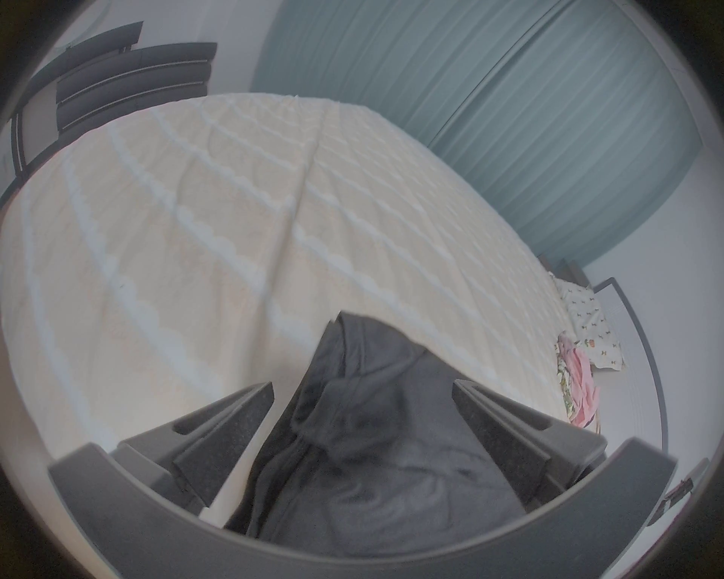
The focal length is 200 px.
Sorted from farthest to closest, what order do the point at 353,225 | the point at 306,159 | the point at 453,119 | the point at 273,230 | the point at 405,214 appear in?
the point at 453,119
the point at 405,214
the point at 306,159
the point at 353,225
the point at 273,230

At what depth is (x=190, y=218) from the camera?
0.429 feet

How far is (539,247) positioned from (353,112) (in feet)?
5.521

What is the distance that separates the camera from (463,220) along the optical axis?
18.14 inches

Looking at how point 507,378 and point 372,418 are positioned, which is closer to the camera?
point 372,418

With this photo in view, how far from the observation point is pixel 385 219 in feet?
0.870

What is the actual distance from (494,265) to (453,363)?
34.6 centimetres

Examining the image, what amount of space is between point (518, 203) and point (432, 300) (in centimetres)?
153.1

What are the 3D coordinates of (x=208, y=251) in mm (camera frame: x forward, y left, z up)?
(127, 118, 29)

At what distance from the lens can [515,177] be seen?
3.331 ft

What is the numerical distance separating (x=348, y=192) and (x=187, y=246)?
208 mm

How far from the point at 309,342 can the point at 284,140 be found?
325mm

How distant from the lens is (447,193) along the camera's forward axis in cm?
52.8

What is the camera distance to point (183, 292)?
0.105 meters

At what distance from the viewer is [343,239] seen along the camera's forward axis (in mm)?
203

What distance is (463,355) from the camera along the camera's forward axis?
206mm

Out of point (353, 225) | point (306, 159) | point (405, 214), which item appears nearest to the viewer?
point (353, 225)

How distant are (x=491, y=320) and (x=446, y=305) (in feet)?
0.375

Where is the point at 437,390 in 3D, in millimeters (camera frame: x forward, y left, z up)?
(158, -70, -91)

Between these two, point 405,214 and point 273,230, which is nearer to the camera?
point 273,230

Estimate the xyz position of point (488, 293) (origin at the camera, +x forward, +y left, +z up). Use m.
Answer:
(0.317, -0.231, -0.008)

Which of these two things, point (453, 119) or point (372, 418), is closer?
point (372, 418)

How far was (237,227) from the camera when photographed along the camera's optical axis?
0.493 feet
